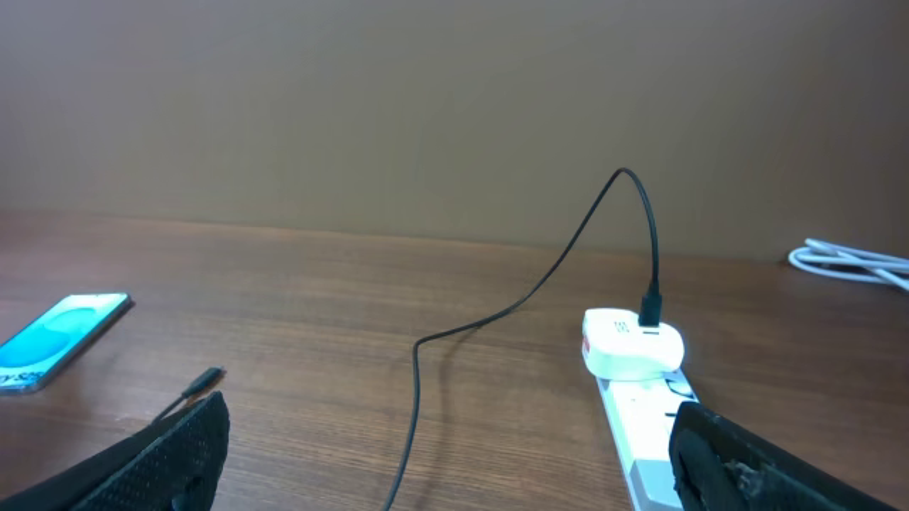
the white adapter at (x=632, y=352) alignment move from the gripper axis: right by 5.1 inches, down by 5.1 inches
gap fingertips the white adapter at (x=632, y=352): 10.7 inches
